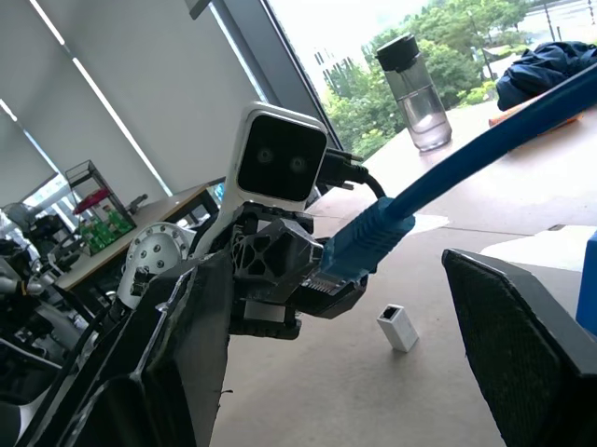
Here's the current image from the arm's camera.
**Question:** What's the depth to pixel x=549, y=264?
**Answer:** around 29.1 cm

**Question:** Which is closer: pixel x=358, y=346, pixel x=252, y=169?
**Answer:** pixel x=252, y=169

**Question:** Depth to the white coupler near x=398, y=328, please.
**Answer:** around 29.0 cm

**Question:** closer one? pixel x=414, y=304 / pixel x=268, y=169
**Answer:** pixel x=268, y=169

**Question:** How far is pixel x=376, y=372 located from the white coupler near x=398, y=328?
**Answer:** around 4.0 cm

